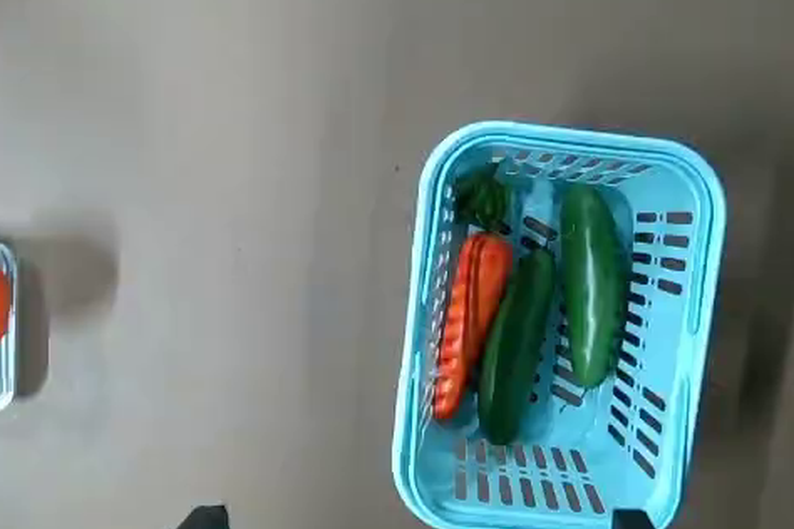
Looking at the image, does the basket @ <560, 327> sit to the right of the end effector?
yes

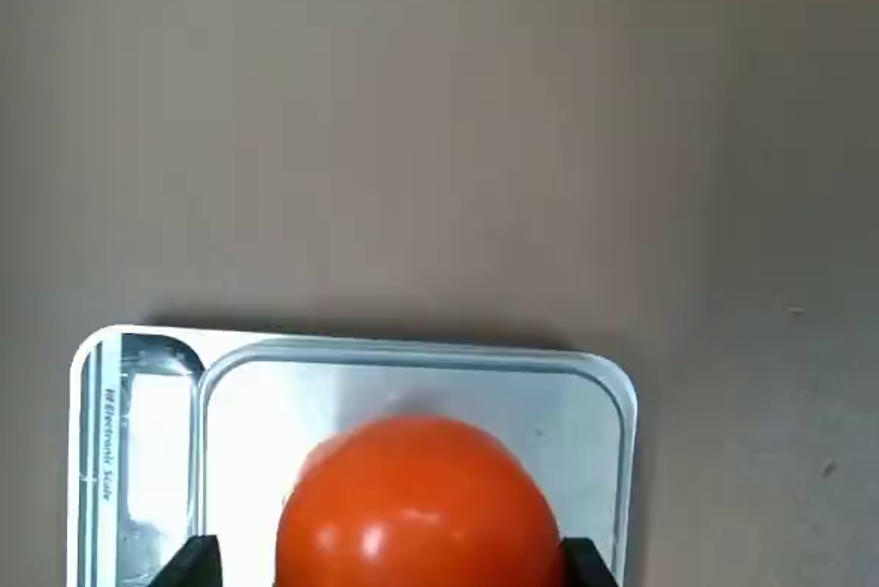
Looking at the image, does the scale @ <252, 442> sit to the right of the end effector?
no

